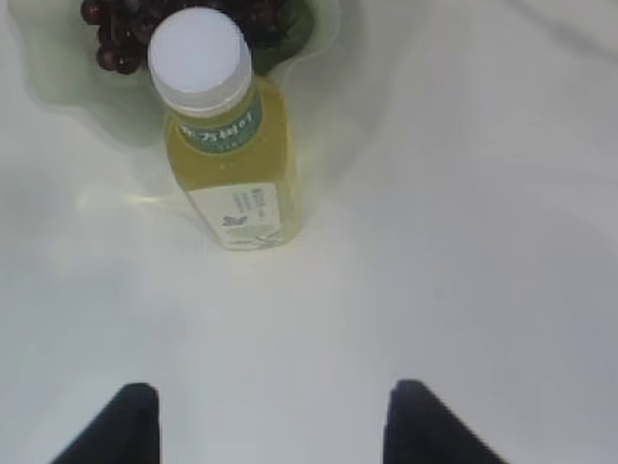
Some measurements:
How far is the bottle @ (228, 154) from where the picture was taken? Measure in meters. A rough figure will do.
0.34 m
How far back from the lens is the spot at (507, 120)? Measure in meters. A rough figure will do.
0.49 m
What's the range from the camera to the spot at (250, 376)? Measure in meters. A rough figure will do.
0.45 m
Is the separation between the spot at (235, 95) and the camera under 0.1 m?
No
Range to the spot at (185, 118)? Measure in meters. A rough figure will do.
0.30 m
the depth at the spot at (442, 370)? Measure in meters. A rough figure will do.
0.45 m
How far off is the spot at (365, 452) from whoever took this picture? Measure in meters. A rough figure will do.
0.44 m
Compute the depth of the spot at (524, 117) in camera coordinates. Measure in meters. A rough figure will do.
0.49 m
